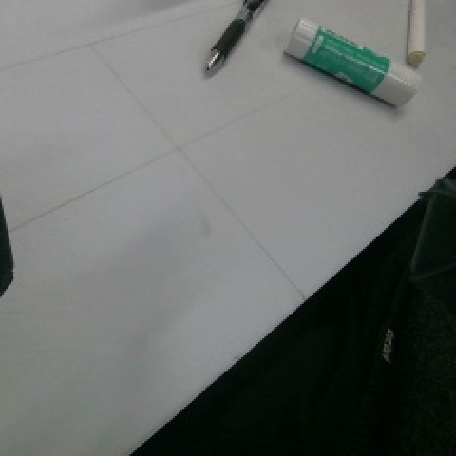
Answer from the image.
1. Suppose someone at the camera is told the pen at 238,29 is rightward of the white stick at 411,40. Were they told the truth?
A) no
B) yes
A
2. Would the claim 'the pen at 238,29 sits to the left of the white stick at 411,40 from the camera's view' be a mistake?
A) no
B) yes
A
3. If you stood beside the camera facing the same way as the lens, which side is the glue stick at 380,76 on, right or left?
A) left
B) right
B
